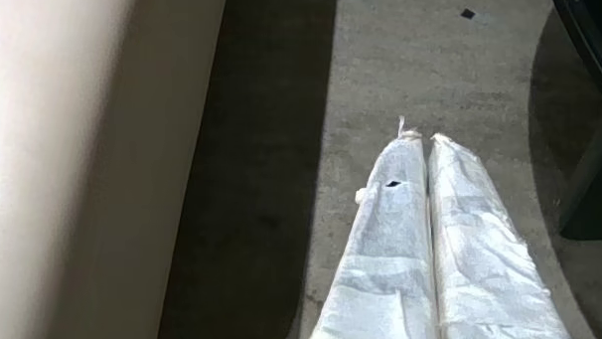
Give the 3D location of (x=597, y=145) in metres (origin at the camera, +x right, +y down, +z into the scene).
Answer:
(0.281, -0.023, 0.588)

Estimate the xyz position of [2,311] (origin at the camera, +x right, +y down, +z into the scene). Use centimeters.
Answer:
(-13.2, 6.3, 29.9)

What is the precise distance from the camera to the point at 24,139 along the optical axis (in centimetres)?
33.0

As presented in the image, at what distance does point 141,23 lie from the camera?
402 mm

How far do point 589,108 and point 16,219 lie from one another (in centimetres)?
77.0

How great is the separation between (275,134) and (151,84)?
0.41m

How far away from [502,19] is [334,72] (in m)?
0.27

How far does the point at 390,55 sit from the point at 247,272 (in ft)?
1.21

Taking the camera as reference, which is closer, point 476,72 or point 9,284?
point 9,284

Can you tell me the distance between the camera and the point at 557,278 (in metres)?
0.72

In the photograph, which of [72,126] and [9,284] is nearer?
[9,284]

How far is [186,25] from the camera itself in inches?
20.48

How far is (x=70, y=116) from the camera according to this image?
0.34 m

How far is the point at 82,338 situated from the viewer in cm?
35.8

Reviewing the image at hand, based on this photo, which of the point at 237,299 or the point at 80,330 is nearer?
the point at 80,330

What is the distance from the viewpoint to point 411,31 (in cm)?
92.3

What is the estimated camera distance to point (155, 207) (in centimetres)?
48.3

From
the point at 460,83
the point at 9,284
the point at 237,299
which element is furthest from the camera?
the point at 460,83

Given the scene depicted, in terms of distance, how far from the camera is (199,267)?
2.470 ft

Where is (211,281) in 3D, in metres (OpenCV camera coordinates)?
(-0.100, 0.128, 0.745)

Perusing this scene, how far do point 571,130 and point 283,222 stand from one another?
1.343 feet

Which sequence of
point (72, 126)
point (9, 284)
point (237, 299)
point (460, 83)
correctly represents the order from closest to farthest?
point (9, 284)
point (72, 126)
point (237, 299)
point (460, 83)

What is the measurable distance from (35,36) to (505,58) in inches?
27.63
